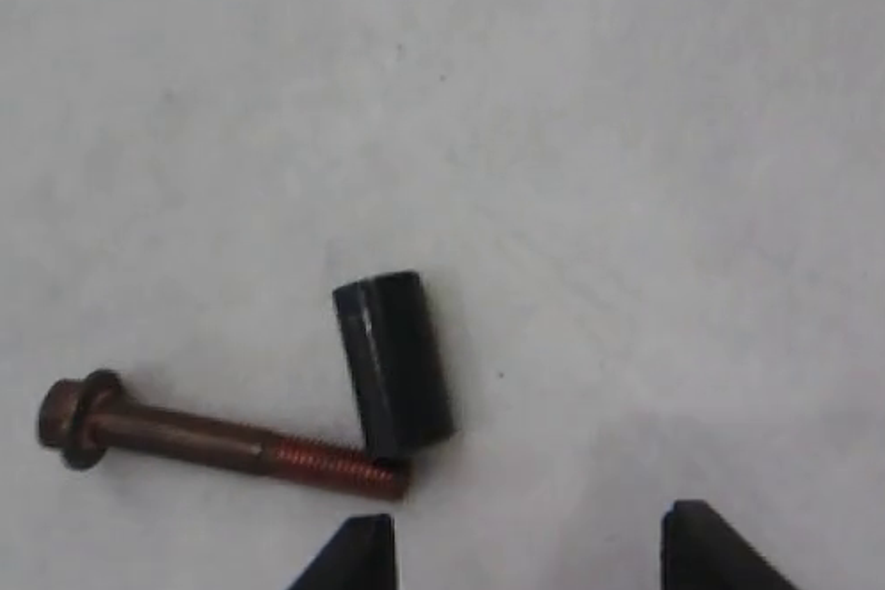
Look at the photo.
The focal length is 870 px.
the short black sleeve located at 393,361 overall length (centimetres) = 3.4
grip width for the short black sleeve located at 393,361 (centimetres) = 1.7
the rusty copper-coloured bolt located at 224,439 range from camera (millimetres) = 173
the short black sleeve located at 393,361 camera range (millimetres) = 163
